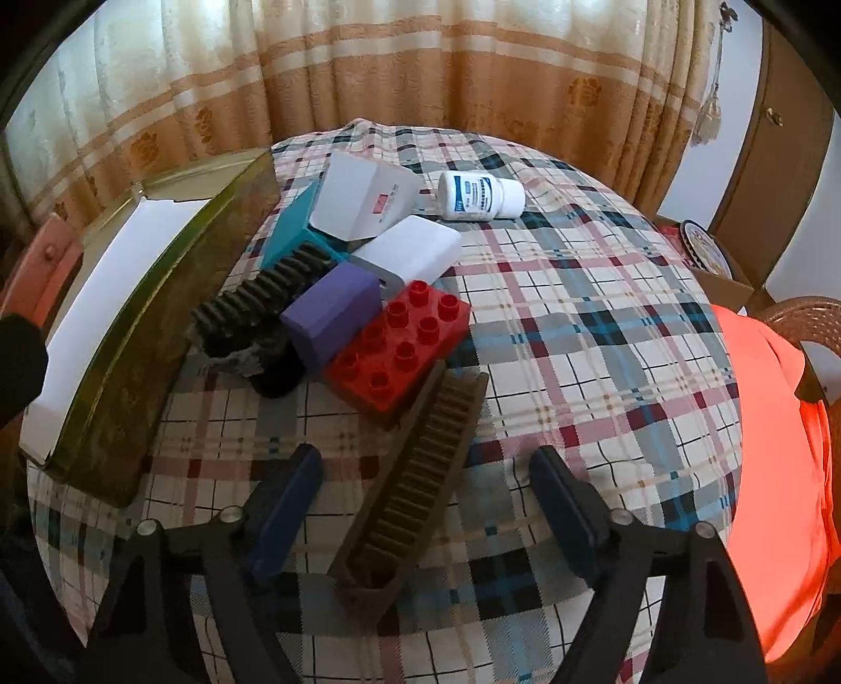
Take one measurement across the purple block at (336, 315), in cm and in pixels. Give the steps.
Real size ≈ 2.6 cm
Endpoints: (310, 287), (354, 336)
Apparent size = √((354 − 310)² + (336 − 287)²) = 66 px
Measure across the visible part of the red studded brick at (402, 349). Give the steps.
Real size ≈ 3.1 cm
Endpoints: (371, 320), (427, 372)
Apparent size = √((427 − 371)² + (372 − 320)²) = 76 px
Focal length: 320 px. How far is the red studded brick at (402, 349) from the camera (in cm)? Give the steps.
Depth = focal length × real size / apparent size = 320 × 3.1 / 76 = 13.1 cm
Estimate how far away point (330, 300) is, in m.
0.12
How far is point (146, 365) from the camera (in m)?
0.12
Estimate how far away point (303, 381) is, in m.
0.14
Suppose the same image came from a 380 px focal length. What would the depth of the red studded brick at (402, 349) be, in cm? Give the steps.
Depth = focal length × real size / apparent size = 380 × 3.1 / 76 = 15.5 cm
